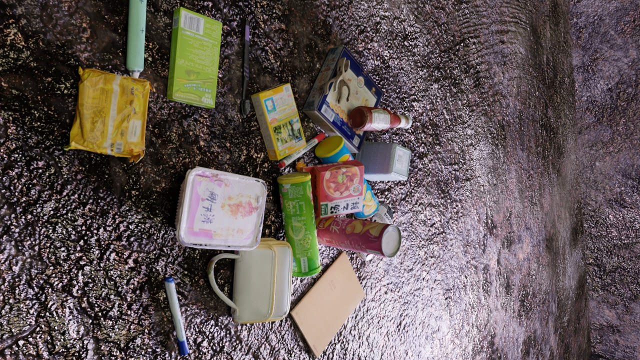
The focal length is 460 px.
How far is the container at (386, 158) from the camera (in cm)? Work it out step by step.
Edge pixels: (355, 158), (410, 158)
Actual size across the line of sight ≈ 13.5 cm
Size in the image = 410 - 355 = 55 px
Distance = focal length * actual size / size in the image = 460 * 13.5 / 55 = 112.9 cm
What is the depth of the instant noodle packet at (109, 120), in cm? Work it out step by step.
Edge pixels: (116, 74), (104, 154)
Actual size across the line of sight ≈ 12.1 cm
Size in the image = sqrt((116 - 104)^2 + (154 - 74)^2) = 81 px
Distance = focal length * actual size / size in the image = 460 * 12.1 / 81 = 68.7 cm
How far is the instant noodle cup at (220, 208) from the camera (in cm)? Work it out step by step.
Edge pixels: (177, 208), (265, 208)
Actual size across the line of sight ≈ 15.9 cm
Size in the image = 265 - 177 = 88 px
Distance = focal length * actual size / size in the image = 460 * 15.9 / 88 = 83.1 cm
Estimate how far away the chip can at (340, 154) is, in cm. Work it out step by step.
Edge pixels: (325, 139), (369, 217)
Actual size across the line of sight ≈ 21.2 cm
Size in the image = sqrt((369 - 325)^2 + (217 - 139)^2) = 90 px
Distance = focal length * actual size / size in the image = 460 * 21.2 / 90 = 108.4 cm
